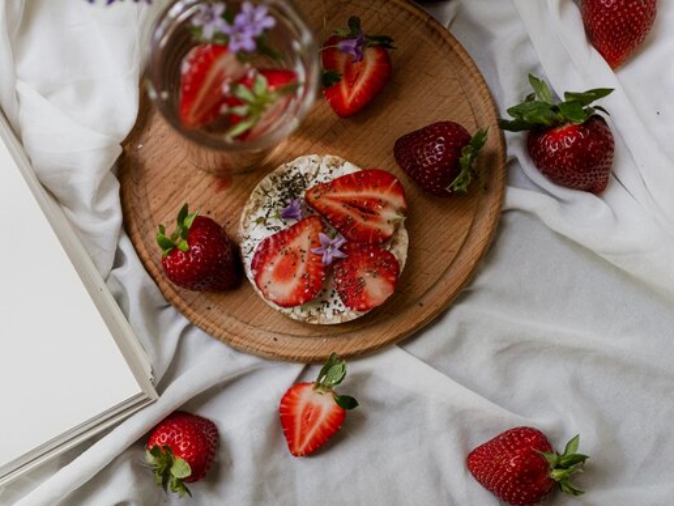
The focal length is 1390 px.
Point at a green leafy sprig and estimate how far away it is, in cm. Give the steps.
Location: (550, 109)
Endpoints: (499, 120), (611, 92)
Apparent span = √((611 - 499)² + (120 - 92)²) = 115 px
Real span ≈ 5.1 cm
Distance from the camera = focal length × real span / apparent span = 1390 × 5.1 / 115 = 61.6 cm
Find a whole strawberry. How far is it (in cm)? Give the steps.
Location: (566, 136)
Endpoints: (528, 76), (606, 186)
Apparent span = √((606 - 528)² + (186 - 76)²) = 135 px
Real span ≈ 5.9 cm
Distance from the camera = focal length × real span / apparent span = 1390 × 5.9 / 135 = 60.7 cm
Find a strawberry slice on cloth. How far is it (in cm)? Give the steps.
Location: (315, 409)
Endpoints: (291, 453), (341, 360)
Apparent span = √((341 - 291)² + (453 - 360)²) = 106 px
Real span ≈ 4.6 cm
Distance from the camera = focal length × real span / apparent span = 1390 × 4.6 / 106 = 60.3 cm
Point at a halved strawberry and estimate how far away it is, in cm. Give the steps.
Location: (361, 204)
Endpoints: (306, 198), (405, 209)
Apparent span = √((405 - 306)² + (209 - 198)²) = 100 px
Real span ≈ 4.4 cm
Distance from the camera = focal length × real span / apparent span = 1390 × 4.4 / 100 = 61.2 cm
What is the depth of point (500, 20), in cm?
63.3
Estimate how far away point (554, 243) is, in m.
0.630
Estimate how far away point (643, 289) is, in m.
0.630
